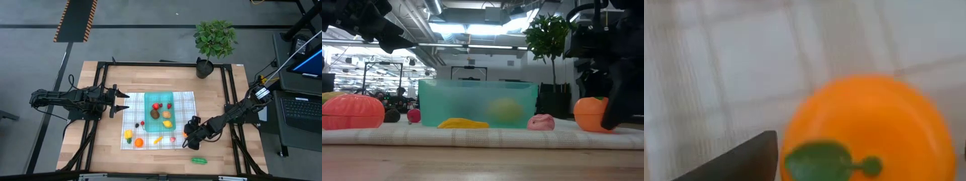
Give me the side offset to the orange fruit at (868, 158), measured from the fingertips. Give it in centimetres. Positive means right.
-0.6
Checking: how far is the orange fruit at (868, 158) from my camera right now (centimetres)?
7.1
